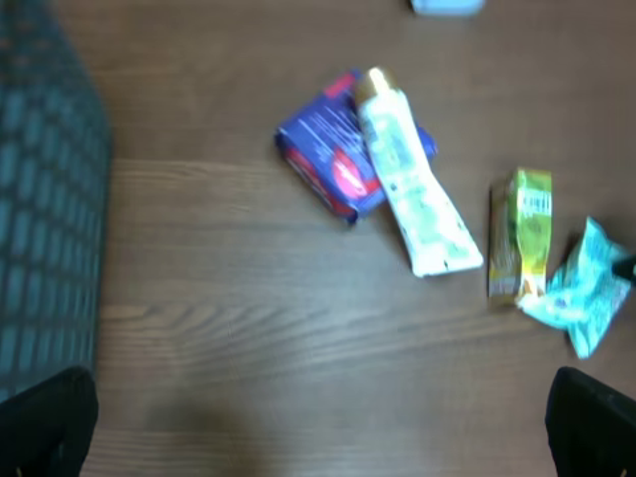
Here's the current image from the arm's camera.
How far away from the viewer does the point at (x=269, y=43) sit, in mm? It's 523 mm away.
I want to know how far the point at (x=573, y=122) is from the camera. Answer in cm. Around 52.8 cm.
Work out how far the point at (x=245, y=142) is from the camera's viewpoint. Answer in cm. Roughly 49.2 cm.
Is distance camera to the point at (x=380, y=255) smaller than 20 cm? No
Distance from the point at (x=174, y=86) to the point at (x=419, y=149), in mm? Around 295 mm, point to point.
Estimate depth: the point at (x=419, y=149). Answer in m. It's about 0.408 m away.
